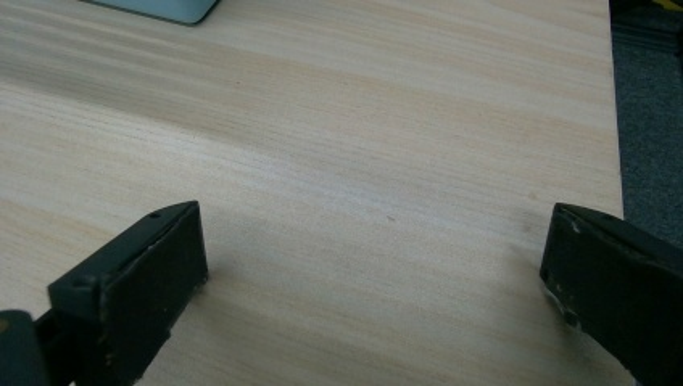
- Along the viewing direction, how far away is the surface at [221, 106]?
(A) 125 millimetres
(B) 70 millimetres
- A
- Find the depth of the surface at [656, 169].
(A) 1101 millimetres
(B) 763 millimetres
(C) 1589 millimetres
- B
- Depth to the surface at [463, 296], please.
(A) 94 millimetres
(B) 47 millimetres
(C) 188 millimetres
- A
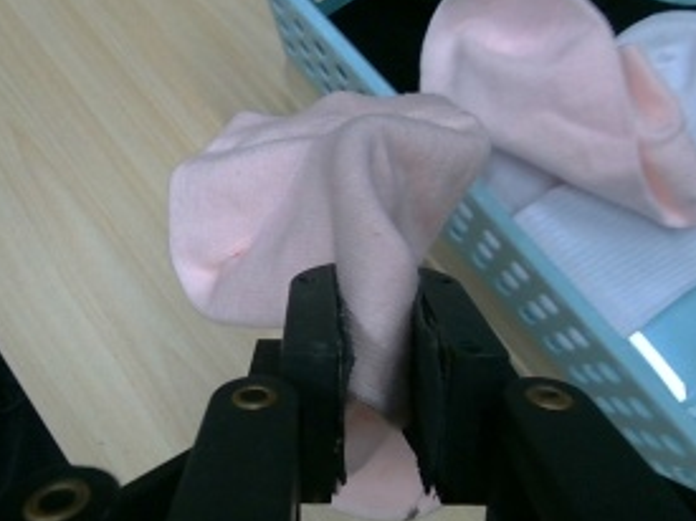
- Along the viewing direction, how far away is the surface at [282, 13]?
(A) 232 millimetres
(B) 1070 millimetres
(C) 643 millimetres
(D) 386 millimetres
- A
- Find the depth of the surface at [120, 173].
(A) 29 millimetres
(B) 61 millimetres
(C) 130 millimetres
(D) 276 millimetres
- D
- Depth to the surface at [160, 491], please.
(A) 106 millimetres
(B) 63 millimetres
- B
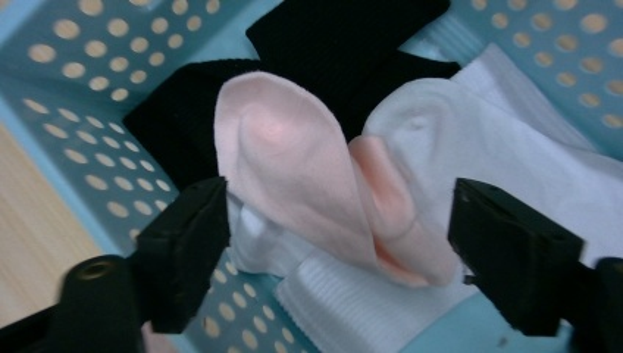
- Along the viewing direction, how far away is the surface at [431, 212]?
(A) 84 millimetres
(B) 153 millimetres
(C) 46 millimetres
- B
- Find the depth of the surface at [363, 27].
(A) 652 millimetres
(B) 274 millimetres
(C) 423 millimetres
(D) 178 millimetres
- D
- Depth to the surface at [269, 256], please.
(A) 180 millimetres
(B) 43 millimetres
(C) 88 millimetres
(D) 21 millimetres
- A
